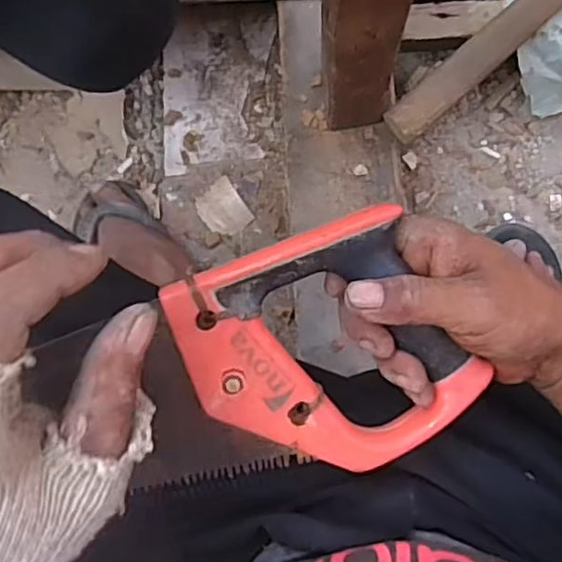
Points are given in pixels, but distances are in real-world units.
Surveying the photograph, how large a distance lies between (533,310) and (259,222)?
0.42m

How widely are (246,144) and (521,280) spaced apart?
451 millimetres

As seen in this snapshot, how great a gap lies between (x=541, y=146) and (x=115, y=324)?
0.60 metres

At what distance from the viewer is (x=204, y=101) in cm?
73.0

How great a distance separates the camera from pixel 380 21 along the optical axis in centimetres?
43.0

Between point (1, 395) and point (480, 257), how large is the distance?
226 mm

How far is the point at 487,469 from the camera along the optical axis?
15.34 inches

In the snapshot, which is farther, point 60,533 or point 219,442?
point 219,442

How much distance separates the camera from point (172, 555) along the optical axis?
35.5cm

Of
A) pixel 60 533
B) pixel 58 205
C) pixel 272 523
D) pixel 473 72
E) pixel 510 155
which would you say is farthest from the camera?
pixel 58 205

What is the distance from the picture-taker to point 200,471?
356 mm

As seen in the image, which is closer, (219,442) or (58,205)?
(219,442)

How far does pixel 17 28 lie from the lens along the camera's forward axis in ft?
1.71

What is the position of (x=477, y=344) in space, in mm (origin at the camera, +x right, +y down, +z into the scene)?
(97, 30, 324)

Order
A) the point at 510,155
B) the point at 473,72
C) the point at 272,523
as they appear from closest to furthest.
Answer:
1. the point at 272,523
2. the point at 473,72
3. the point at 510,155

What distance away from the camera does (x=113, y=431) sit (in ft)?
0.79

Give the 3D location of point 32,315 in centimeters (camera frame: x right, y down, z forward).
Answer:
(-8.0, 1.0, 21.8)

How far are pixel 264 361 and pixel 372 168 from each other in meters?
0.34

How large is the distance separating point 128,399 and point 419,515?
190 millimetres

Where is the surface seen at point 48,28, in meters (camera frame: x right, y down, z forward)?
(-0.188, -0.204, 0.517)

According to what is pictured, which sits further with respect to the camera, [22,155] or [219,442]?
[22,155]

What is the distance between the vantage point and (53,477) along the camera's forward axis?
9.19 inches

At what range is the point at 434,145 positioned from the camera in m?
0.71
